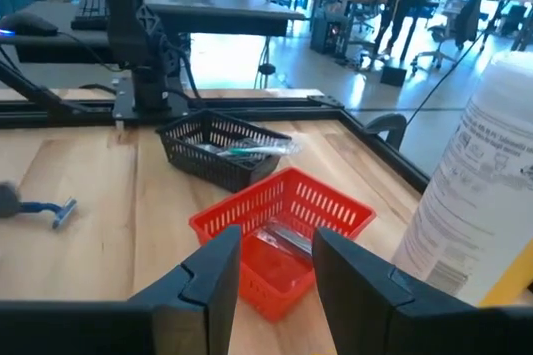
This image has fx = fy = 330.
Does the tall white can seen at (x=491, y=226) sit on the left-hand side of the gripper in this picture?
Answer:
no
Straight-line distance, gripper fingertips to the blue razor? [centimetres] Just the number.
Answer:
34.3
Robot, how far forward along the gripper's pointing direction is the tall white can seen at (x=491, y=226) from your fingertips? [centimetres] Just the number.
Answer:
11.7
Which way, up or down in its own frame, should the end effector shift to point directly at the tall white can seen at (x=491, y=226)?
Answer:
down
